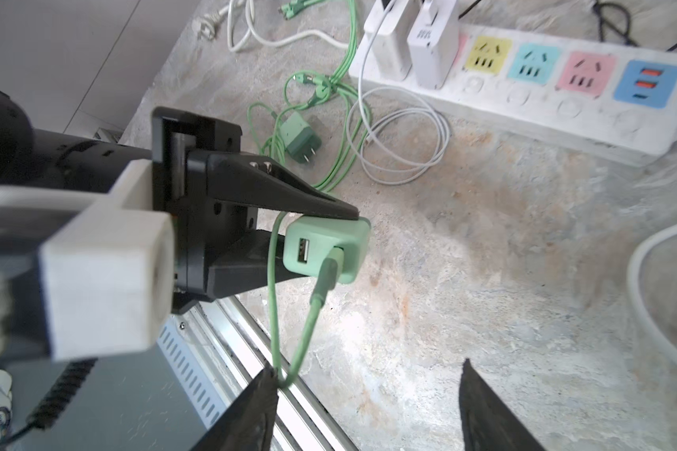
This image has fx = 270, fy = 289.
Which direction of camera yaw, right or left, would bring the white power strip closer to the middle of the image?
right
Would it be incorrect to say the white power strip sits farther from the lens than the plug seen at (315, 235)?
no
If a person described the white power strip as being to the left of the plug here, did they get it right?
no
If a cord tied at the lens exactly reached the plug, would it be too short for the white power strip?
yes
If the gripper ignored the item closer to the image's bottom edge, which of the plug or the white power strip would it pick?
the white power strip
